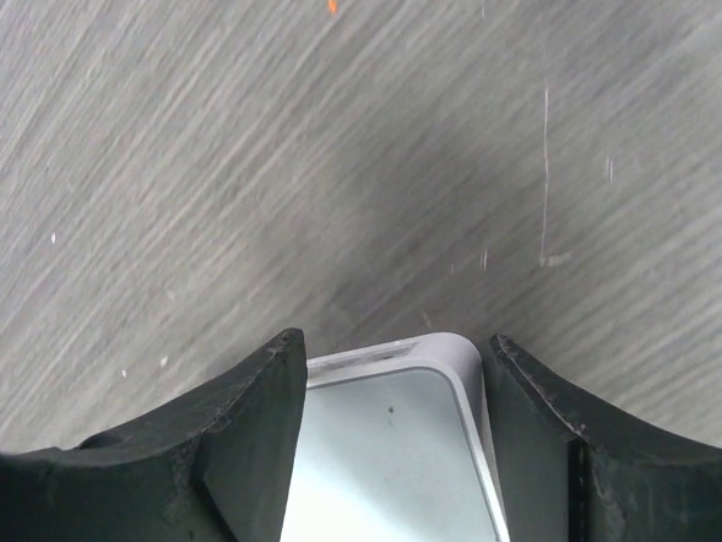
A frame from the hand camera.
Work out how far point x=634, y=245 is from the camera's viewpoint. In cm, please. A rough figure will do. 13 cm
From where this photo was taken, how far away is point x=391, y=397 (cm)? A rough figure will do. 14 cm
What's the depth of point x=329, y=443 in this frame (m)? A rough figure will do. 0.15 m
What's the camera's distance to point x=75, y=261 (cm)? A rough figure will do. 21 cm
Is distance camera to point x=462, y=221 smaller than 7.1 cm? no
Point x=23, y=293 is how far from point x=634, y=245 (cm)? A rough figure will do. 22 cm
